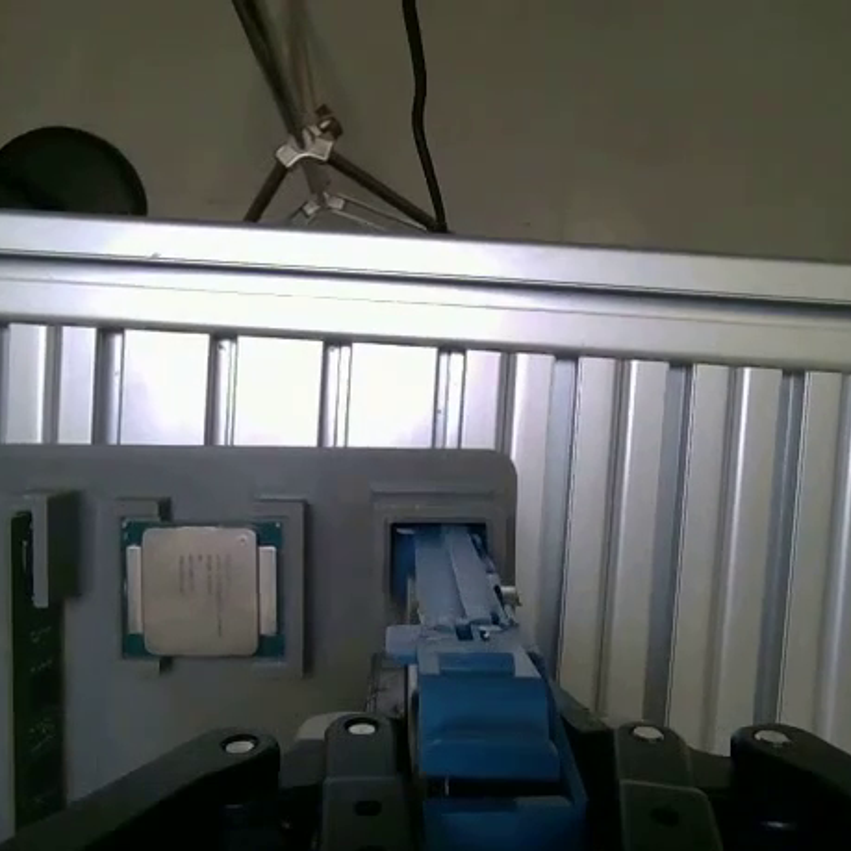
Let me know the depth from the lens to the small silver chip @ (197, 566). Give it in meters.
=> 0.234
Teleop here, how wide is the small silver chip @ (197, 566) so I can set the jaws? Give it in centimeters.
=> 3.7
